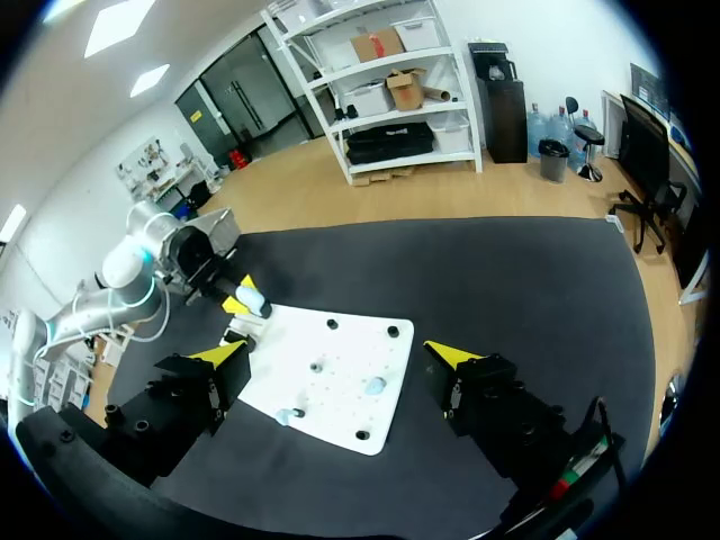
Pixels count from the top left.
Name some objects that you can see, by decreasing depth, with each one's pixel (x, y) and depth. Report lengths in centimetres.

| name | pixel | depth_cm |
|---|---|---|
| black bag | [199, 194] | 366.8 |
| black bag | [379, 143] | 177.3 |
| white metal shelf | [435, 156] | 166.7 |
| white plastic bin | [450, 129] | 146.3 |
| white plastic bin | [374, 98] | 139.9 |
| white metal shelf | [429, 106] | 132.2 |
| cardboard box | [407, 92] | 124.5 |
| white board | [345, 372] | 25.5 |

